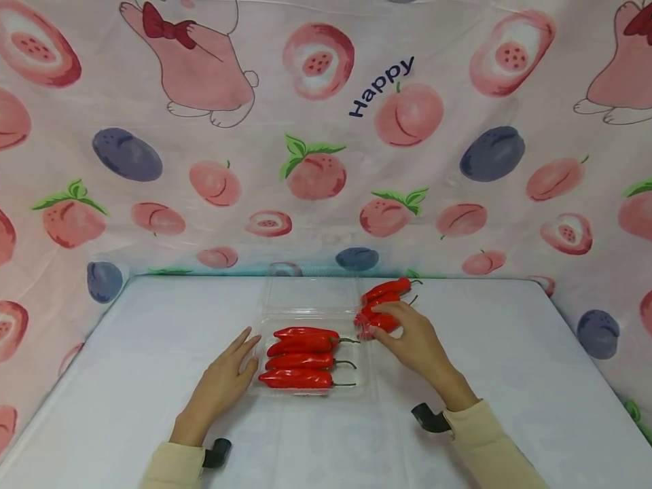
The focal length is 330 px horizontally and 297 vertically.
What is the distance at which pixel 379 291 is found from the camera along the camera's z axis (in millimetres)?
739

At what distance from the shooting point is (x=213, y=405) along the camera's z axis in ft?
1.548

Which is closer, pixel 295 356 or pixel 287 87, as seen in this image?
pixel 287 87

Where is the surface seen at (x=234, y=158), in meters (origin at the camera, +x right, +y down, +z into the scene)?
(-0.151, -0.157, 0.537)

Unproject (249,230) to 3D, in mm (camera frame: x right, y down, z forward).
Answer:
(-157, -31, 669)

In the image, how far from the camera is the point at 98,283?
27.32 inches

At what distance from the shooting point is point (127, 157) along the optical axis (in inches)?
21.02

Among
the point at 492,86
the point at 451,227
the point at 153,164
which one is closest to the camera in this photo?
the point at 492,86

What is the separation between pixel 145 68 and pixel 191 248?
0.395 m

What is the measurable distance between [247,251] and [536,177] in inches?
23.54

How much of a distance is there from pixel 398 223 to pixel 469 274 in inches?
10.26

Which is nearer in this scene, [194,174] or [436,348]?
[436,348]

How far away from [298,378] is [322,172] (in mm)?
401

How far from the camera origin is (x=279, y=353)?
24.20 inches

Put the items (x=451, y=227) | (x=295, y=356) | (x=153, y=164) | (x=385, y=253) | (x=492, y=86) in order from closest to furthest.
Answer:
(x=492, y=86) < (x=153, y=164) < (x=295, y=356) < (x=451, y=227) < (x=385, y=253)

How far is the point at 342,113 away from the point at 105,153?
388 millimetres

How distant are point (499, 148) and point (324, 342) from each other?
0.472 metres

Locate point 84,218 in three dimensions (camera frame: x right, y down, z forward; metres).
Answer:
(-0.464, -0.055, 0.625)

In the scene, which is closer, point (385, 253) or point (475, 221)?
point (475, 221)

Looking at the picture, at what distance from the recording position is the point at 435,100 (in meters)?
0.478

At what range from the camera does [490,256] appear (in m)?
0.732

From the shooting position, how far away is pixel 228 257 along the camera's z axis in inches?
30.16

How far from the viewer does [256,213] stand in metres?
0.630
